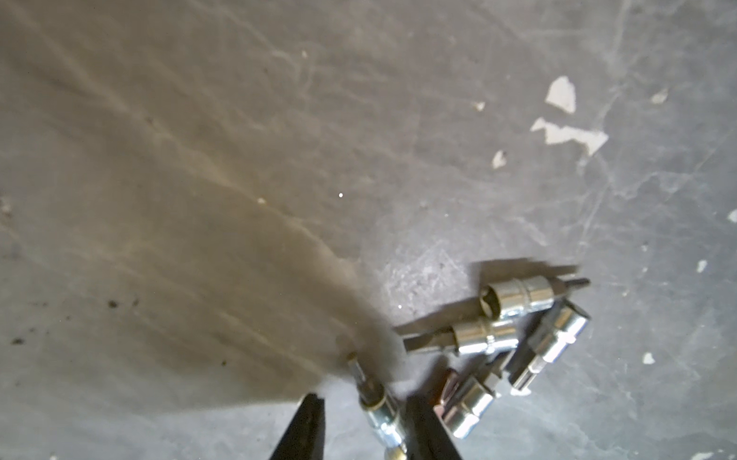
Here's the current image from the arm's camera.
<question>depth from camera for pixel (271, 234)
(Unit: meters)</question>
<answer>Roughly 0.081 meters from the viewpoint.</answer>
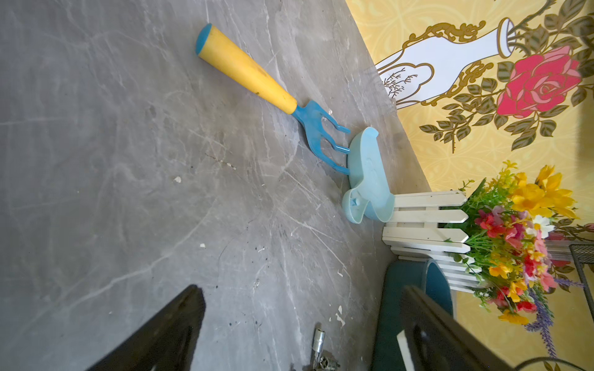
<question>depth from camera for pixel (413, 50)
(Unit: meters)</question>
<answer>Roughly 0.428 meters from the viewpoint.</answer>
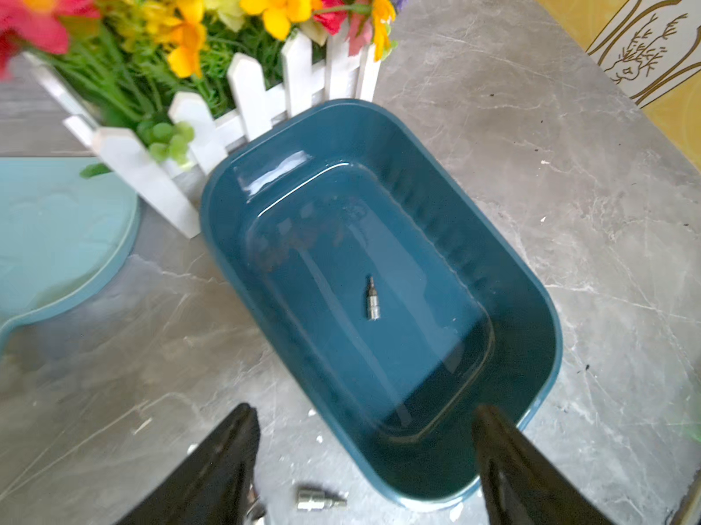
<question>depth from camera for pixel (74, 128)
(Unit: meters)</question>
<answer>Roughly 0.136 meters from the viewpoint.</answer>
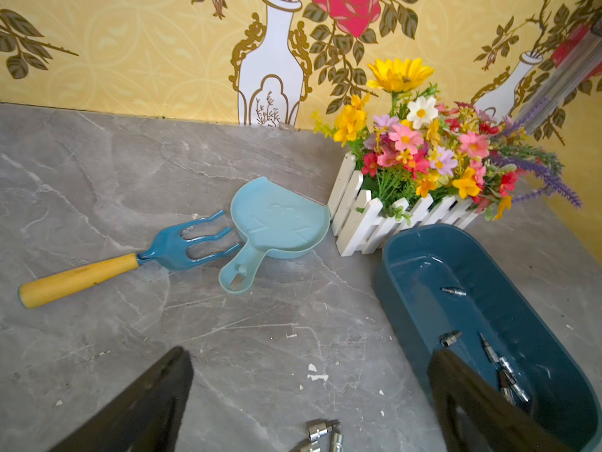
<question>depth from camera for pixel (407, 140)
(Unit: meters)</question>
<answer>Roughly 0.248 meters from the viewpoint.</answer>
